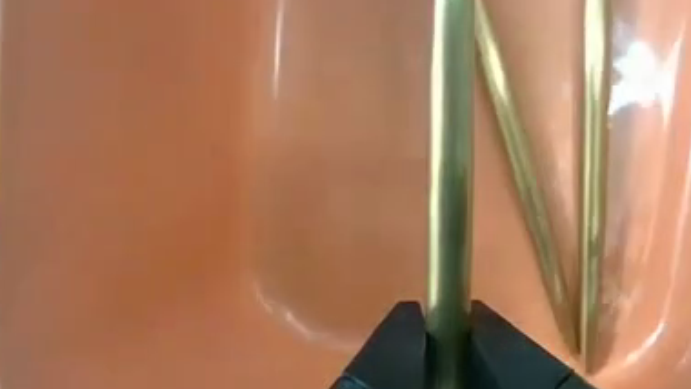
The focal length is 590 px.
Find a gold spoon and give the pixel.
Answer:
[448,113]

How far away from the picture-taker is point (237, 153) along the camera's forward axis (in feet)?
0.613

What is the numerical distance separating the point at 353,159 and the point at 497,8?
2.40 inches

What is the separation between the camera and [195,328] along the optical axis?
17.7 centimetres

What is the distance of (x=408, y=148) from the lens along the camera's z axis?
181 mm

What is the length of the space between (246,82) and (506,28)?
0.255 feet

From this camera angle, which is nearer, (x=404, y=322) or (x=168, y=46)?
(x=404, y=322)

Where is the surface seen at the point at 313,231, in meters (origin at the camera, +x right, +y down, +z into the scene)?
(-0.010, 0.012, 0.194)

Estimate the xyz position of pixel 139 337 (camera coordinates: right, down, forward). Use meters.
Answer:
(-0.055, 0.039, 0.160)

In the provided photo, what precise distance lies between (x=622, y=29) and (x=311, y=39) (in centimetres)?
8.8

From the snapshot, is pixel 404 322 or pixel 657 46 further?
pixel 657 46

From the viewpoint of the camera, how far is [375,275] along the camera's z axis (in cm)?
19.3

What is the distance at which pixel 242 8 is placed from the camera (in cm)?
17.3

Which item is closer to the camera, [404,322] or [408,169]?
[404,322]

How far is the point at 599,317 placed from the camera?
179 mm

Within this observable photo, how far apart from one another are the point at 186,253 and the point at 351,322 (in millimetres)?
59

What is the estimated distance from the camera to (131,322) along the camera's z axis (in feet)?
0.522

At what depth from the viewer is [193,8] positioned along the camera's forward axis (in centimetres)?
15.7
